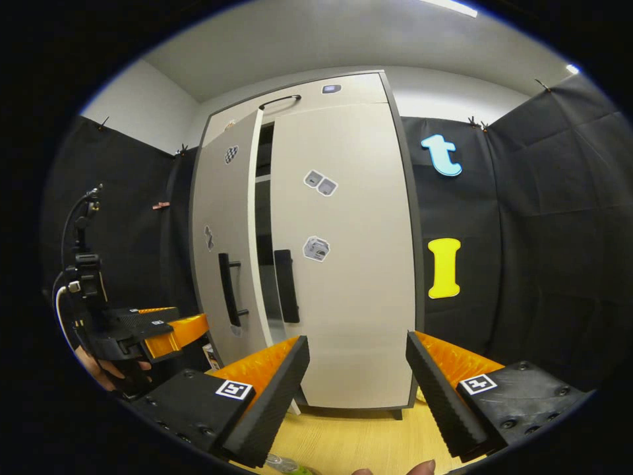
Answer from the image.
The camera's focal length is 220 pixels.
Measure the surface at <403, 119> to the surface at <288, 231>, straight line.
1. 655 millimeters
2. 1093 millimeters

2

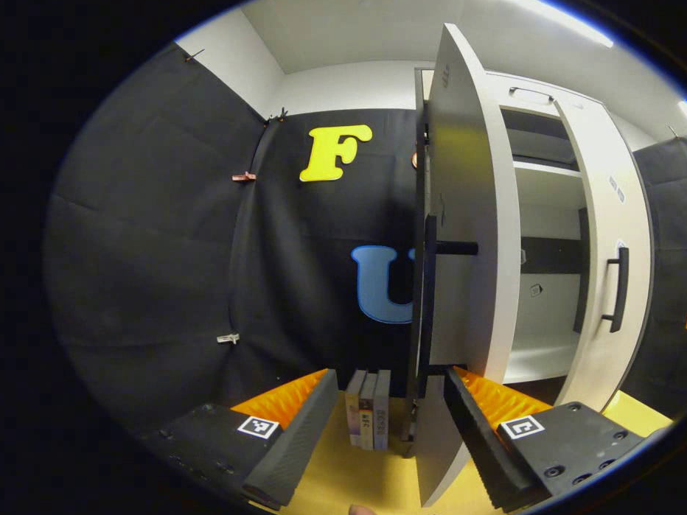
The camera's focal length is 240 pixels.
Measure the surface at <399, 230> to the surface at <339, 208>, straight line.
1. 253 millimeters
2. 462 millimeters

1

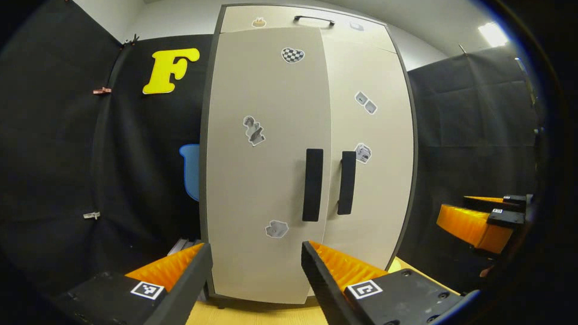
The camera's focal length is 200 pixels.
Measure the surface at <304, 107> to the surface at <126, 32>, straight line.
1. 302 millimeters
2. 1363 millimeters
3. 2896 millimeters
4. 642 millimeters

2

